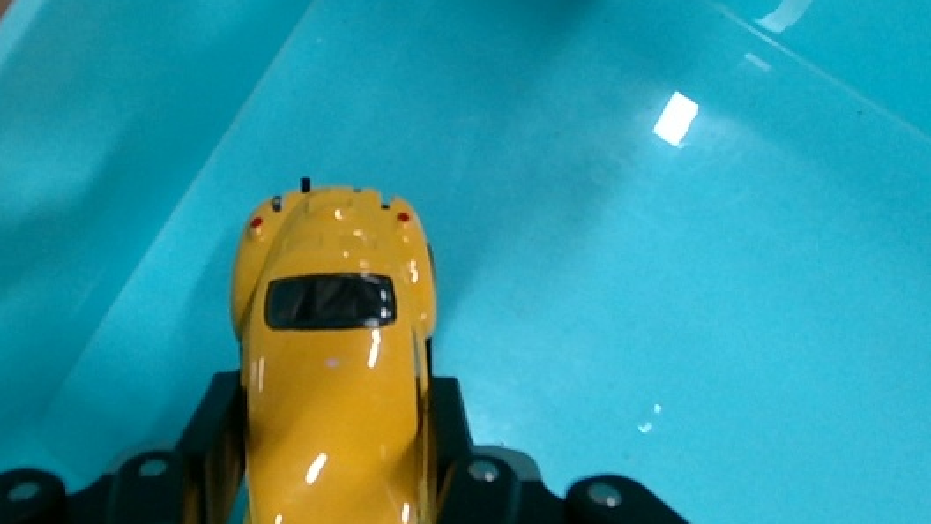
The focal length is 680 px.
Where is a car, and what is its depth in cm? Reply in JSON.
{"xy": [335, 274], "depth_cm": 14.4}
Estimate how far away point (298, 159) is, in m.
0.20
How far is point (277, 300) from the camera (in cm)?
14.3
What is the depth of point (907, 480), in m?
0.19
